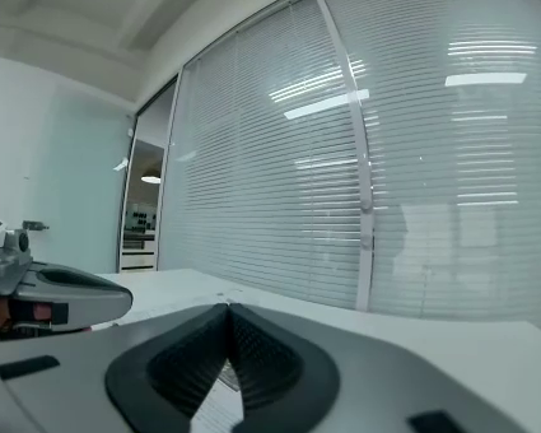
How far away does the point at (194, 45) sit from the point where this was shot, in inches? The camera is 42.6 in from the point at (194, 45).
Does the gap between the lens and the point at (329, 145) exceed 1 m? No
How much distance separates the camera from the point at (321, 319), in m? I'd say 0.451 m.
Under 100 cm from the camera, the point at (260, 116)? Yes
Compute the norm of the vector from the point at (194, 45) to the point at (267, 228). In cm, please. Looks like 150.1 cm.
